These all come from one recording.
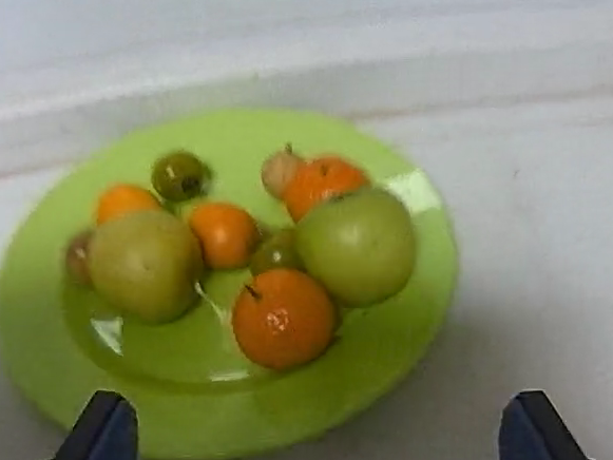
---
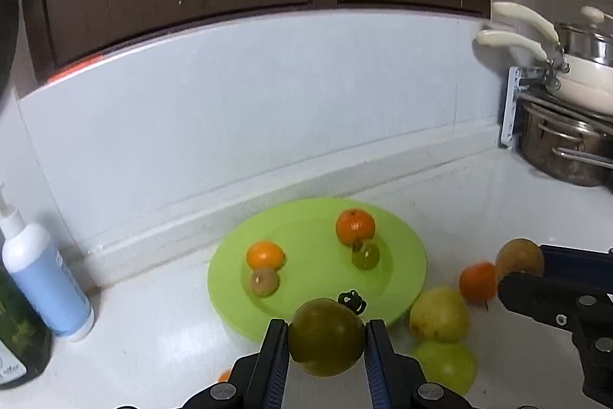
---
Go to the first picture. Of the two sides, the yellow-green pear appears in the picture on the left.
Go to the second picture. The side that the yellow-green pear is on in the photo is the right.
